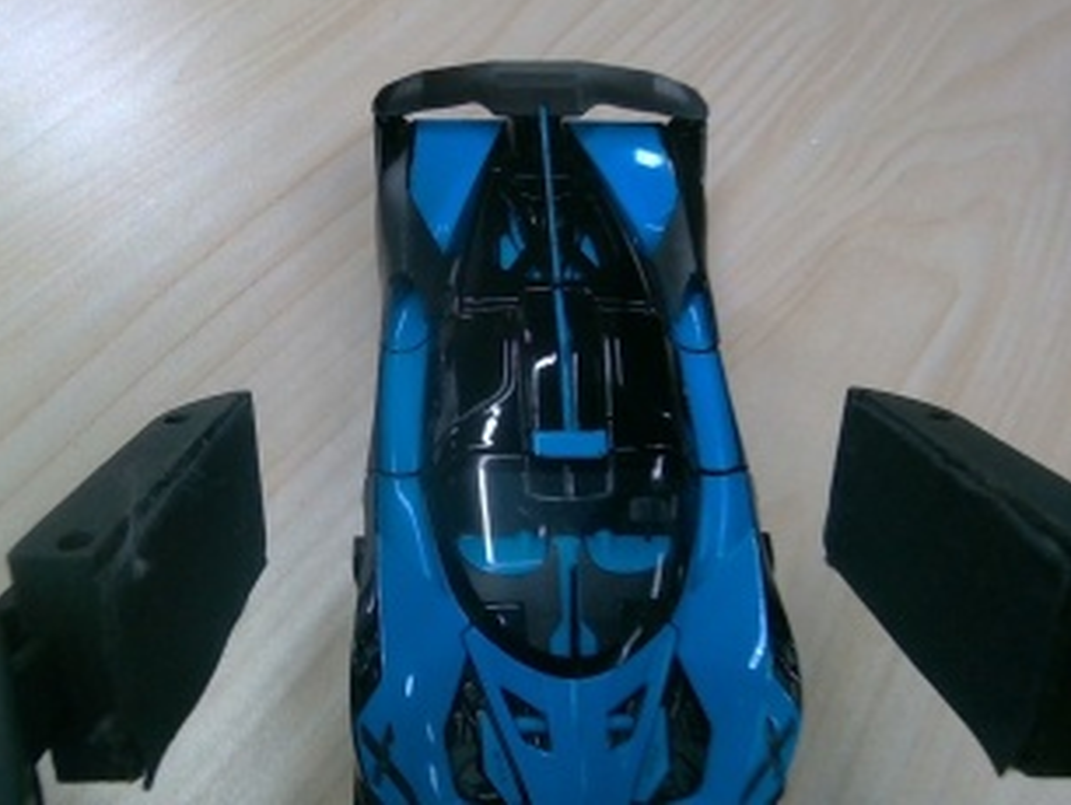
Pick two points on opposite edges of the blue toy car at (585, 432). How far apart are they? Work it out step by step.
Actual span ≈ 6.0 cm
Opposite edges: (372, 432), (736, 432)
Apparent span = 736 - 372 = 364 px
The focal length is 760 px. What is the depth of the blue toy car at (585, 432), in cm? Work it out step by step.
Depth = focal length × actual span / apparent span = 760 × 6.0 / 364 = 12.5 cm
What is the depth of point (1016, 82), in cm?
21.3
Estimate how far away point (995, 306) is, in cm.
17.5
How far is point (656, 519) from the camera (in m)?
0.119
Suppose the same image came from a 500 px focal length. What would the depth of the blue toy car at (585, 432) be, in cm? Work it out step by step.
Depth = focal length × actual span / apparent span = 500 × 6.0 / 364 = 8.2 cm
